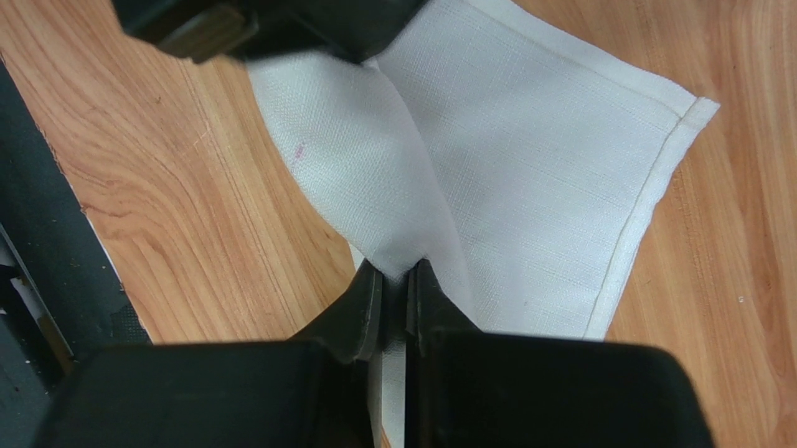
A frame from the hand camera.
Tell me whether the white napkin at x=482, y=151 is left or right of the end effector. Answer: Right
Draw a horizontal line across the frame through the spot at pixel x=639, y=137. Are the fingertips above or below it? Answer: Below
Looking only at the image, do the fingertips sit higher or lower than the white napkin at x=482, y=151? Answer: Lower
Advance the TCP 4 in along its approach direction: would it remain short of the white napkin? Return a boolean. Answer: False
